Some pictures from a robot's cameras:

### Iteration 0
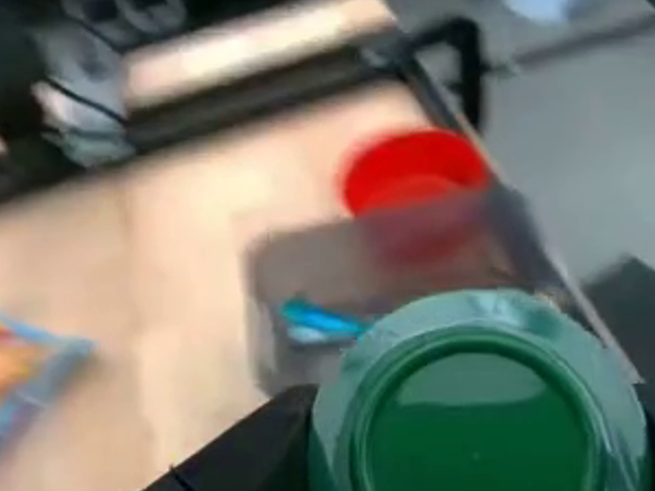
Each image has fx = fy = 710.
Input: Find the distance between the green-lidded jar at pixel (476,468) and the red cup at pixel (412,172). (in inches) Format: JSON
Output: {"result_in": 20.6}
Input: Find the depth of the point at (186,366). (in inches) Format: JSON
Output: {"result_in": 21.4}
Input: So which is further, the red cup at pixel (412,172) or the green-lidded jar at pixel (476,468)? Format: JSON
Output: {"result": "red cup"}
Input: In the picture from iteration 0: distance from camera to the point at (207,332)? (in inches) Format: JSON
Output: {"result_in": 22.1}

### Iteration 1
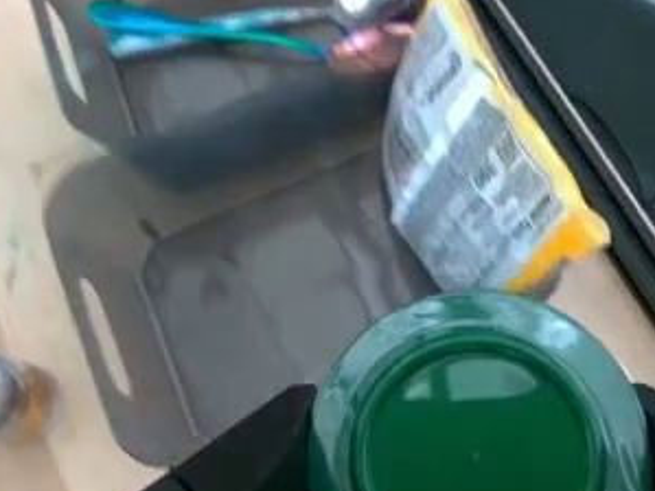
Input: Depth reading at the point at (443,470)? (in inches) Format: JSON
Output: {"result_in": 3.3}

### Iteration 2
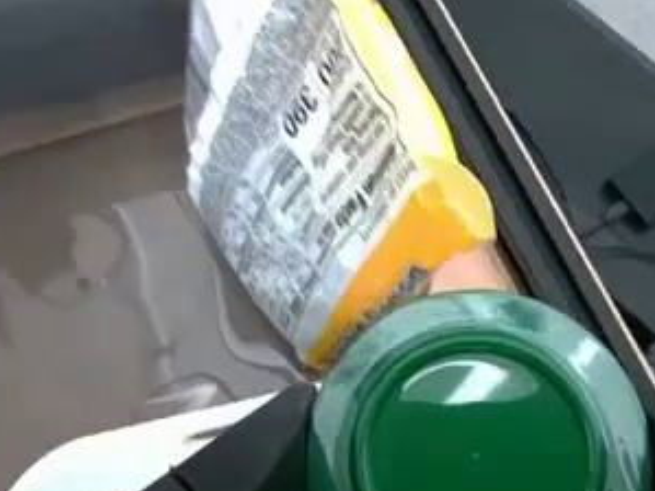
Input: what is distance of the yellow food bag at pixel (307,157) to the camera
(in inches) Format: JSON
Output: {"result_in": 6.2}
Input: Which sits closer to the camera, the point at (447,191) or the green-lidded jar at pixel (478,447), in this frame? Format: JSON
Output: {"result": "green-lidded jar at pixel (478,447)"}

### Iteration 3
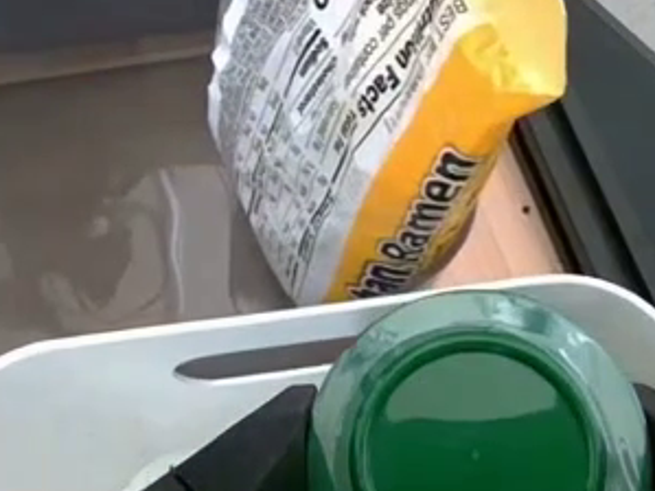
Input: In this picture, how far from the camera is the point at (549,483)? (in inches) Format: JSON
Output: {"result_in": 3.2}
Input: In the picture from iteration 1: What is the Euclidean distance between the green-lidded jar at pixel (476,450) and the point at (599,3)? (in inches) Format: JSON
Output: {"result_in": 33.0}

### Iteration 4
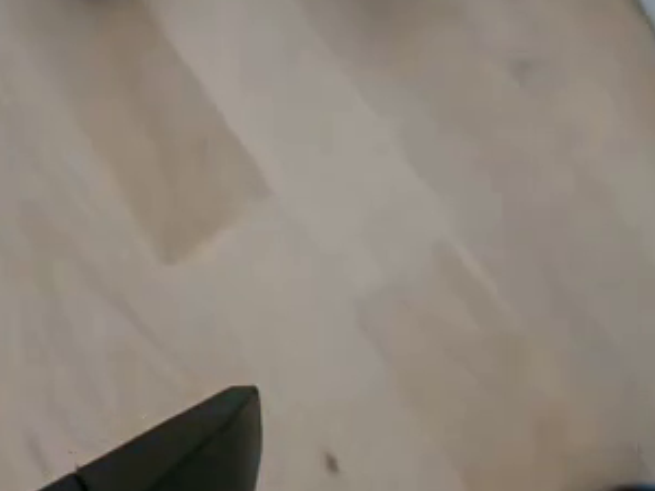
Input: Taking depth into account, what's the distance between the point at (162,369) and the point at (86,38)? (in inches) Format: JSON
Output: {"result_in": 5.2}
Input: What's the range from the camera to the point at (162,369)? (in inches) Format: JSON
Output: {"result_in": 10.3}
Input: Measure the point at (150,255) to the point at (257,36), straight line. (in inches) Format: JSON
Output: {"result_in": 3.6}
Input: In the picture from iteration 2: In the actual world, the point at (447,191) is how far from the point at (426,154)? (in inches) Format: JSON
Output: {"result_in": 0.3}
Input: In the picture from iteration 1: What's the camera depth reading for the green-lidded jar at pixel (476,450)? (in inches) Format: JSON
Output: {"result_in": 3.3}
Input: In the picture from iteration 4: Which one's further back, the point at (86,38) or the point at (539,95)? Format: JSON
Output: {"result": "point at (86,38)"}
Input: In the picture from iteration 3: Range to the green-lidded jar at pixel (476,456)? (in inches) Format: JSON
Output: {"result_in": 3.3}
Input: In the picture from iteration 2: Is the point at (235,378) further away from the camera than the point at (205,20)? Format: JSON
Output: {"result": true}
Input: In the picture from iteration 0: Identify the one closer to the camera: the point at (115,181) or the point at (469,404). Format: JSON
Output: {"result": "point at (469,404)"}
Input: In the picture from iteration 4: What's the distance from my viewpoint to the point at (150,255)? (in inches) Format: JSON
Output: {"result_in": 10.6}
